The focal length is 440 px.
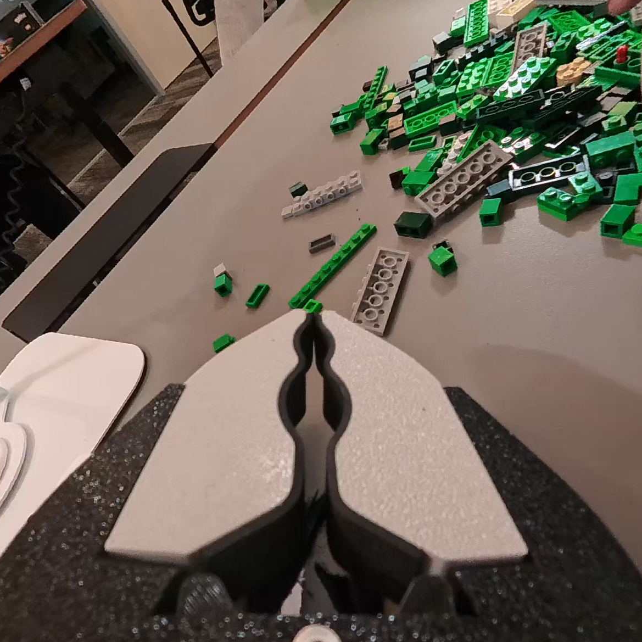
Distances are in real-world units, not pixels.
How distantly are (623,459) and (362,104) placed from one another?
29.6cm

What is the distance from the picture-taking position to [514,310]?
177mm

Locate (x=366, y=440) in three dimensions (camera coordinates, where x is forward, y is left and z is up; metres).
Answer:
(0.082, -0.008, -0.023)

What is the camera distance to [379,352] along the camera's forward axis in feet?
0.351

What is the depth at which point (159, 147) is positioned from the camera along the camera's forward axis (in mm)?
532

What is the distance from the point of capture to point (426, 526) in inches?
2.60

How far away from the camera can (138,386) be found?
0.256 metres

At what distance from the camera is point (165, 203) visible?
1.394 ft

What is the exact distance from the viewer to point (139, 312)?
31.2cm

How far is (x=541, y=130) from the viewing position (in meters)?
0.227

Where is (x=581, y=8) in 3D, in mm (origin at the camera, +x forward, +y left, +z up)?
(287, -158, 189)

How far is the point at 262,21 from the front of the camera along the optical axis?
2565mm

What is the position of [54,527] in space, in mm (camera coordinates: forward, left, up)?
(64, 40, -32)
